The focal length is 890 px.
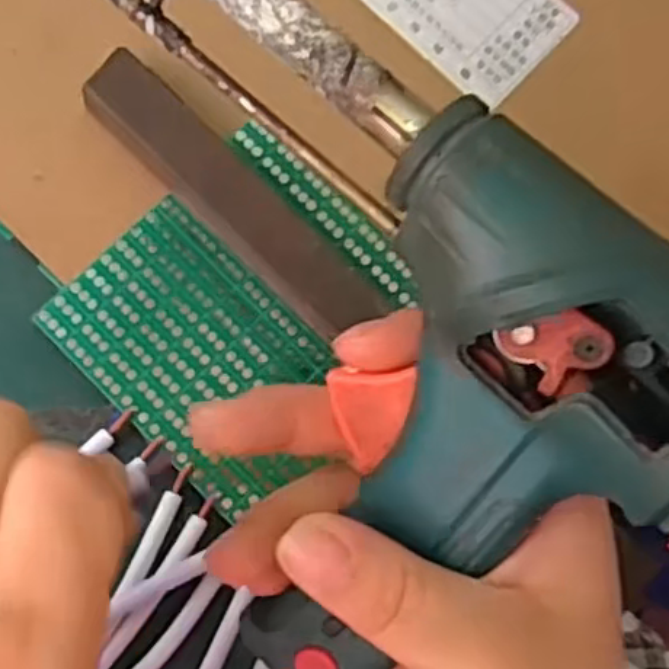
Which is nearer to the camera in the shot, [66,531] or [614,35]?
[66,531]

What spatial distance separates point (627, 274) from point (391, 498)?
0.235ft

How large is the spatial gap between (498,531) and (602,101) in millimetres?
194

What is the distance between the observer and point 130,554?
0.272 metres

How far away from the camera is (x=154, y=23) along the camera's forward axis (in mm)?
231

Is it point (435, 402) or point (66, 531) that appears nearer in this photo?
point (66, 531)

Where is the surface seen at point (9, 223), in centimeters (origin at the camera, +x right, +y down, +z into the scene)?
(-10.9, -3.7, 29.5)

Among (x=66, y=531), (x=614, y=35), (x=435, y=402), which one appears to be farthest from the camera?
(x=614, y=35)

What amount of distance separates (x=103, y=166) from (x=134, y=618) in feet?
0.495

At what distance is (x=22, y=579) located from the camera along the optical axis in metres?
0.151

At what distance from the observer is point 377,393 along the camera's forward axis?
0.219 m

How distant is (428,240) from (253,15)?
0.220 ft

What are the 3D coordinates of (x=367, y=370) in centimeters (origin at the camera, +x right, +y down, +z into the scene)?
(0.7, 0.9, 21.7)

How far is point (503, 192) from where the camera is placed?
191mm

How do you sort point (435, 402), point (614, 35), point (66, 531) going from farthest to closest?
point (614, 35) → point (435, 402) → point (66, 531)

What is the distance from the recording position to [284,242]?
0.973 feet

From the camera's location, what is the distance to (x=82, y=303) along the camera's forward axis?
28.9 cm

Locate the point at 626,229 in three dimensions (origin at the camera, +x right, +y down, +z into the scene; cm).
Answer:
(5.6, -1.9, 19.2)

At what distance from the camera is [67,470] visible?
0.160 meters

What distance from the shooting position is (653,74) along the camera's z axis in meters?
0.352

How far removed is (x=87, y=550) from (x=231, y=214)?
0.525 ft

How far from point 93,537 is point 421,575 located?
7.7 cm
